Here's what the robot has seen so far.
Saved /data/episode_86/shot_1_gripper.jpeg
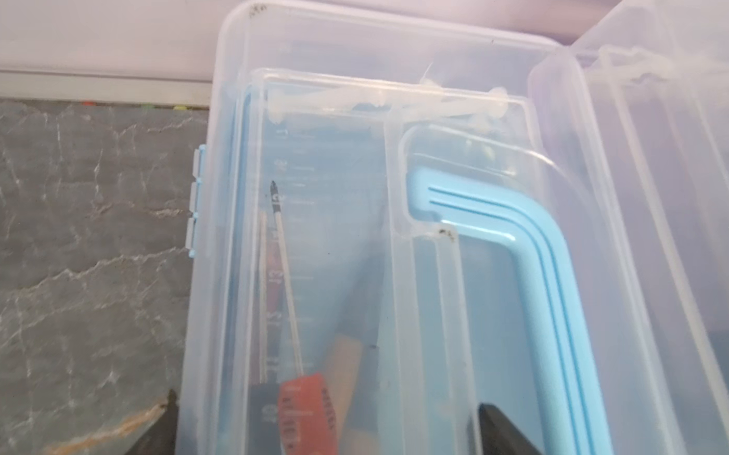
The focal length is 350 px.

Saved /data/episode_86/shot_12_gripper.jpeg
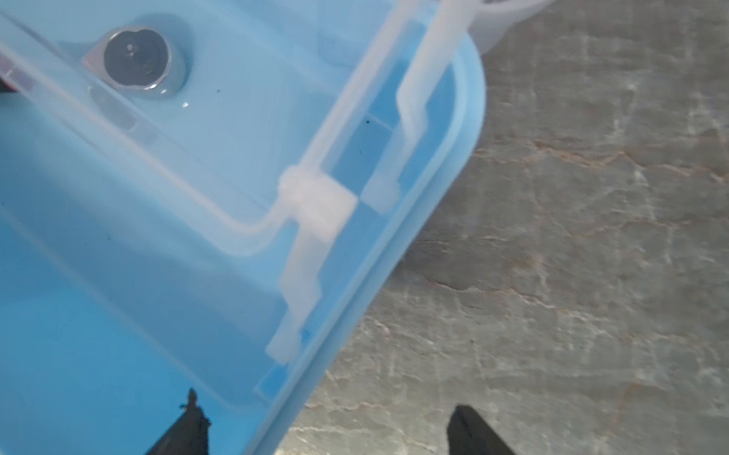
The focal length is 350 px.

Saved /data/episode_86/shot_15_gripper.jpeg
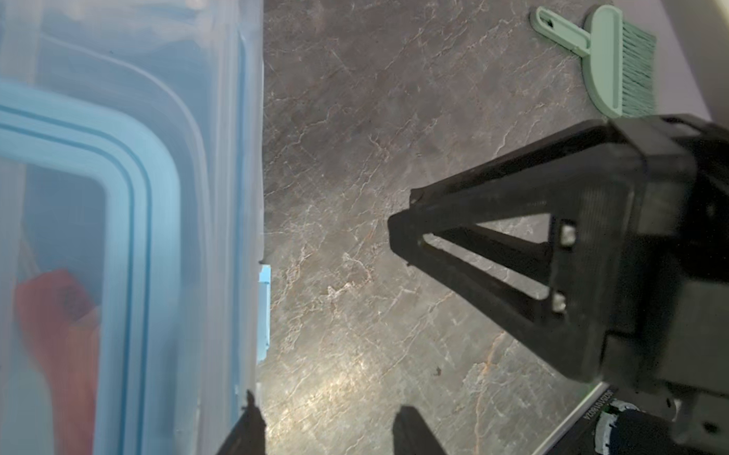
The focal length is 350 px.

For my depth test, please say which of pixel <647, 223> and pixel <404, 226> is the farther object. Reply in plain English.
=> Comparing how far pixel <647, 223> and pixel <404, 226> are from the camera, the farther is pixel <404, 226>.
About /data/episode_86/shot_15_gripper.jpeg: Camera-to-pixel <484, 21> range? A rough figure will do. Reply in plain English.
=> The depth of pixel <484, 21> is 0.34 m.
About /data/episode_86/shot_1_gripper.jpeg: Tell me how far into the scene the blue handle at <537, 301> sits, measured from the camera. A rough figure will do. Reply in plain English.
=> The camera is separated from the blue handle at <537, 301> by 0.11 m.
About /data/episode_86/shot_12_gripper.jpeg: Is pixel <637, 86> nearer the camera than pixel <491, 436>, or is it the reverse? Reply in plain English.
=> Of pixel <637, 86> and pixel <491, 436>, the shallower in depth is pixel <491, 436>.
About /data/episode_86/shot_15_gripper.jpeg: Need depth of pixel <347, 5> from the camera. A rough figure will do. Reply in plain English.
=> In camera coordinates, pixel <347, 5> has a depth of 0.27 m.
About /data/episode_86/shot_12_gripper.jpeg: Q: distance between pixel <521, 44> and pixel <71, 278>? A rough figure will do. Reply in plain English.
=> Pixel <521, 44> and pixel <71, 278> are 0.21 m apart.
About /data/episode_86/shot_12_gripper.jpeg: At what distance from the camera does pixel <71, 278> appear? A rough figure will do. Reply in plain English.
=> The depth of pixel <71, 278> is 0.14 m.
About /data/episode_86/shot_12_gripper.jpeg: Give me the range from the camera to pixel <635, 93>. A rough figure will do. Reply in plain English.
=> The camera is separated from pixel <635, 93> by 0.15 m.
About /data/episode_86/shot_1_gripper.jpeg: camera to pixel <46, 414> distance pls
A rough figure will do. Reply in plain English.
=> The distance between the camera and pixel <46, 414> comes out to 0.16 m.
